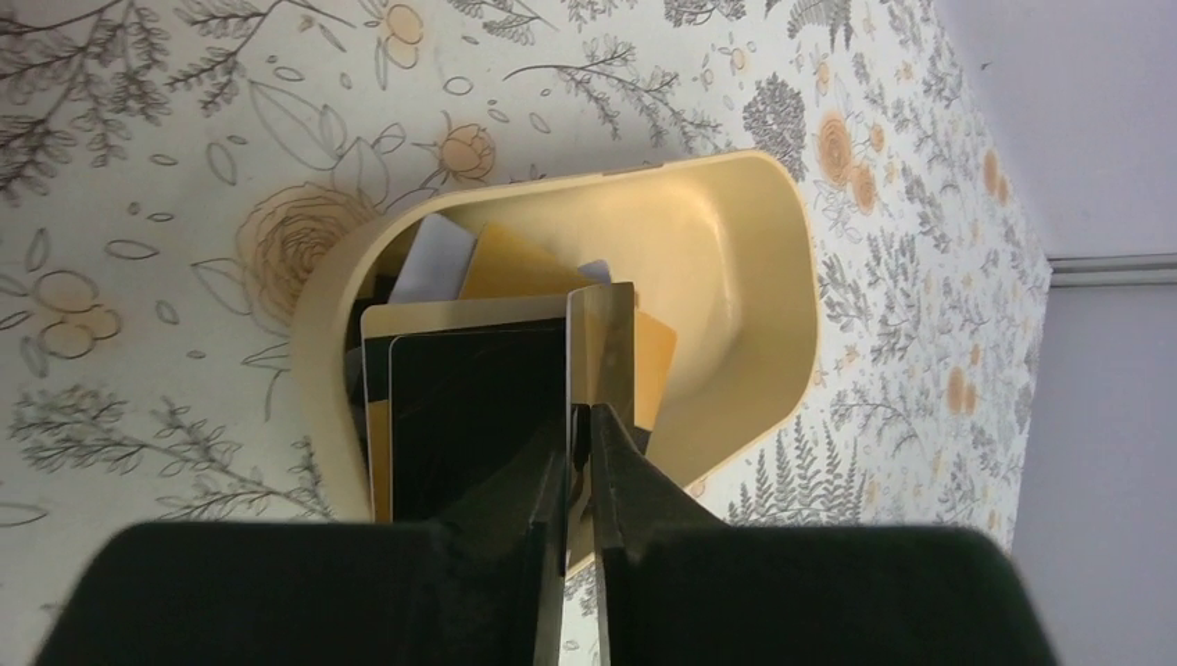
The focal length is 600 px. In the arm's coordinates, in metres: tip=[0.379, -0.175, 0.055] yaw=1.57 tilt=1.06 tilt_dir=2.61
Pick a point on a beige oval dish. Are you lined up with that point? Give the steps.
Beige oval dish: pixel (697, 222)
Where the gripper would land if it went straight down: (476, 396)
Gap right in the image ≈ 0.100 m
Gap up in the image ≈ 0.064 m
Image right, in the arm's axes = (cos(yaw), sin(yaw)) = (cos(1.57), sin(1.57)) = (0.001, 1.000)
Image up, in the arm's axes = (-sin(yaw), cos(yaw)) = (-1.000, 0.001)
Move = gap right × image right + gap up × image up = 0.100 × (0.001, 1.000) + 0.064 × (-1.000, 0.001) = (-0.064, 0.100) m
Target = tip + move = (0.379, -0.175) + (-0.064, 0.100) = (0.315, -0.075) m
Distance to move = √((-0.064)² + 0.100²) = 0.119 m
Lined up (within 0.02 m)? 0.119 ≥ 0.02, so no
